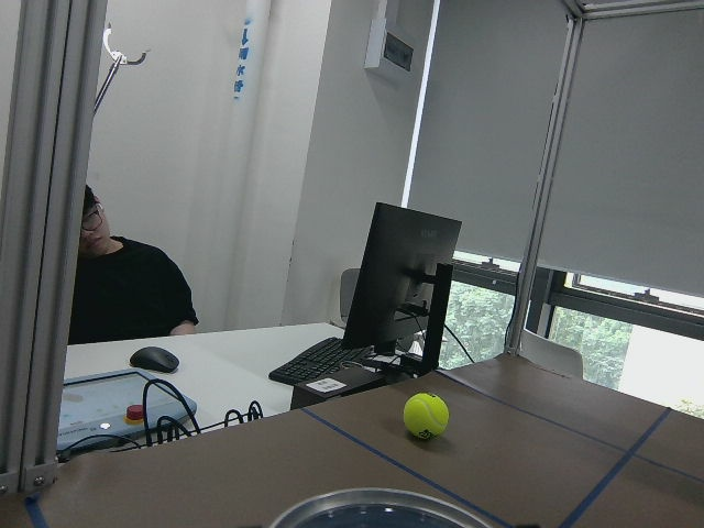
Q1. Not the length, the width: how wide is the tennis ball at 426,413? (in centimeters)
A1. Probably around 6.6 cm.

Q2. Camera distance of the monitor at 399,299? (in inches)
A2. Maybe 48.1 in.

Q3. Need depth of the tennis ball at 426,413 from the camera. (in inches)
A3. The tennis ball at 426,413 sits about 29.8 in away.

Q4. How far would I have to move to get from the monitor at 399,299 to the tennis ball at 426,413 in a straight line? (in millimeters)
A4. Straight line: 483 mm.

